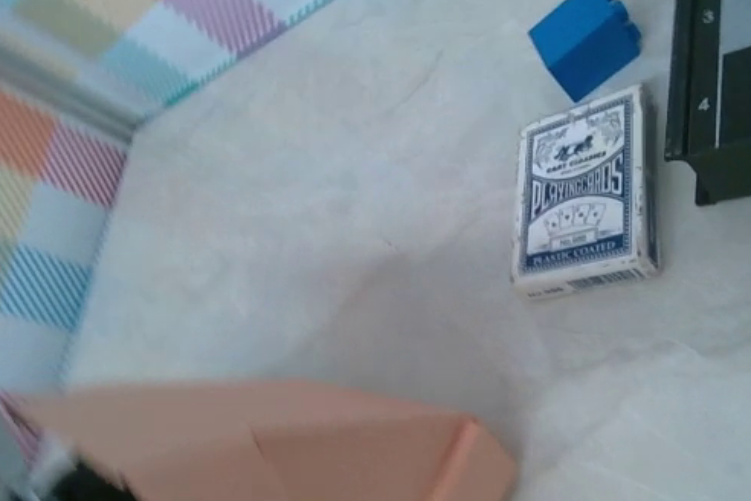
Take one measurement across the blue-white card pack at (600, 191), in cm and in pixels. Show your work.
Real size ≈ 6.4 cm
Endpoints: (518, 198), (649, 187)
Size in pixels = √((649 − 518)² + (198 − 187)²) = 131 px
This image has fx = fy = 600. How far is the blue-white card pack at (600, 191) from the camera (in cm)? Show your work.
Depth = focal length × real size ÷ size in pixels = 600 × 6.4 ÷ 131 = 29.3 cm
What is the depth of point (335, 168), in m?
0.447
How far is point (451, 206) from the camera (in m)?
0.355
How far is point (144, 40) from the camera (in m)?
0.655
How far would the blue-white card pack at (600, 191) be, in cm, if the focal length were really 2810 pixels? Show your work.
Depth = focal length × real size ÷ size in pixels = 2810 × 6.4 ÷ 131 = 137.3 cm
